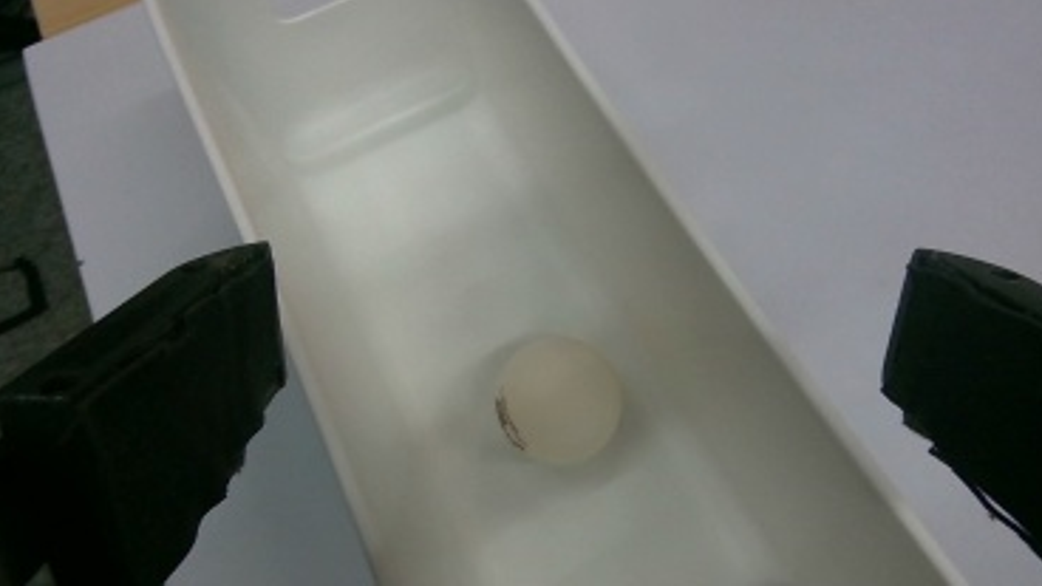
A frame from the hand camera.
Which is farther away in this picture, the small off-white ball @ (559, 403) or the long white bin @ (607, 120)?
the small off-white ball
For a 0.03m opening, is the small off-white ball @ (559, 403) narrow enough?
no
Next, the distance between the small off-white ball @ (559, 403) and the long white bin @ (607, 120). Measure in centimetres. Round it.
10cm
